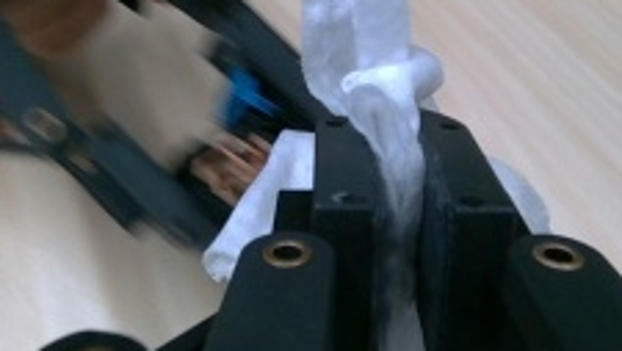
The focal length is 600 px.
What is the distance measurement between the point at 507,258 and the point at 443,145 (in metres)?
0.023

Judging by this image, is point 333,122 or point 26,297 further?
point 26,297

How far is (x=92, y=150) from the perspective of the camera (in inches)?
5.08

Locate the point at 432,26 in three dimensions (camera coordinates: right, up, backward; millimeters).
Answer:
(50, 62, -243)

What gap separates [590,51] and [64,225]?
203 mm

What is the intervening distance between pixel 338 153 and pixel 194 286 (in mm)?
111

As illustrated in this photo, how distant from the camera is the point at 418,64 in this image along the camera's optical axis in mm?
96

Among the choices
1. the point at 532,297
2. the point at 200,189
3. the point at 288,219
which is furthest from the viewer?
the point at 200,189

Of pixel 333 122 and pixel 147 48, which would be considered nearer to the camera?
pixel 333 122

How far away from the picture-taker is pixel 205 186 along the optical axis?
13.8 centimetres

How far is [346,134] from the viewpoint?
0.303ft

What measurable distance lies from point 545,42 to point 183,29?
0.486ft

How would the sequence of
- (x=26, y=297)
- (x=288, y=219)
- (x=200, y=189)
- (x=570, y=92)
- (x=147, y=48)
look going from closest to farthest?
(x=288, y=219)
(x=200, y=189)
(x=26, y=297)
(x=570, y=92)
(x=147, y=48)

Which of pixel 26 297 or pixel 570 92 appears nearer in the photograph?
pixel 26 297

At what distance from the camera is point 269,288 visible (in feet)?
0.209

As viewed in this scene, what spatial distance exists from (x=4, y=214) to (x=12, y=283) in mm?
26

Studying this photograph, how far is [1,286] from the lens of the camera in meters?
0.187

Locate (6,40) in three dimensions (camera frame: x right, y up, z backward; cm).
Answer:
(-6.5, 2.9, -12.7)

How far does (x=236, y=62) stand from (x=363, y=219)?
0.081 metres

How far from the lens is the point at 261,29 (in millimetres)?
142

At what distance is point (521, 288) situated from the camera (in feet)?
0.212

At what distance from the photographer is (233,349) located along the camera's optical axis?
0.056m

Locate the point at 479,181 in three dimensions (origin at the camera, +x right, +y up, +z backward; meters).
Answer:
(0.022, -0.001, -0.078)
